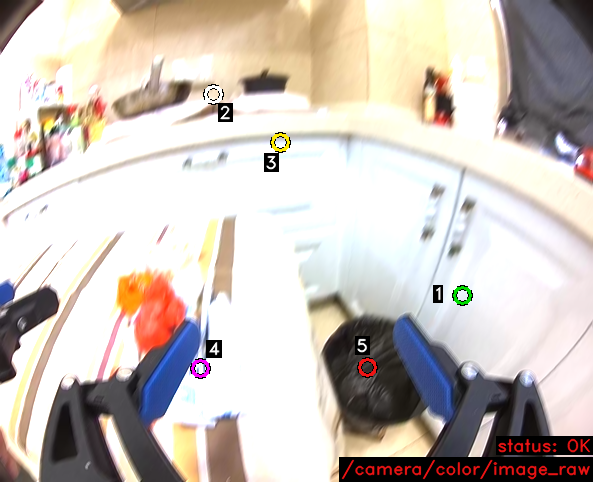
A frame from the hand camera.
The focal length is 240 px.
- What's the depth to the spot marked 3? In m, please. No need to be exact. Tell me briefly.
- Looks like 0.61 m.
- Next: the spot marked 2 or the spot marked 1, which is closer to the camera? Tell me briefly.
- The spot marked 1, by the look of it.
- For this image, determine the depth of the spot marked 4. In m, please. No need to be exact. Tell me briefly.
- Close to 0.19 m.
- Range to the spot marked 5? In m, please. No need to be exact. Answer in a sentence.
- It's 0.50 m away.
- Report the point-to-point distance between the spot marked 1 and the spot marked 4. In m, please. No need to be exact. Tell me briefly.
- roughly 0.47 m
